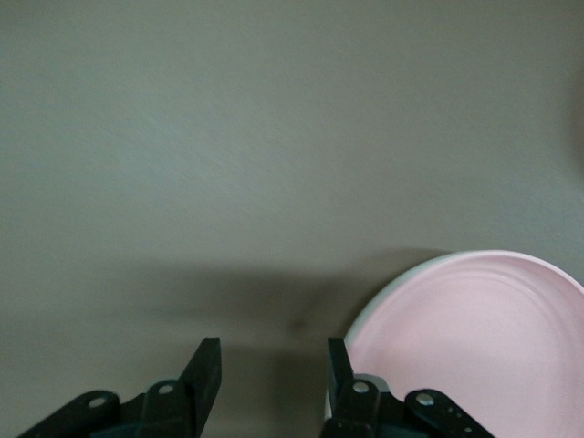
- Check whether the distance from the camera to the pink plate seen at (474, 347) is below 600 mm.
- yep
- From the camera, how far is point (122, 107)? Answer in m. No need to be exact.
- 0.21 m
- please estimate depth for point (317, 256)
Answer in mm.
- 230 mm
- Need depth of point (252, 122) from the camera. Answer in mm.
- 223 mm
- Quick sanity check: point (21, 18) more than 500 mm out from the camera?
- nope
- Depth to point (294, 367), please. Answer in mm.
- 228 mm
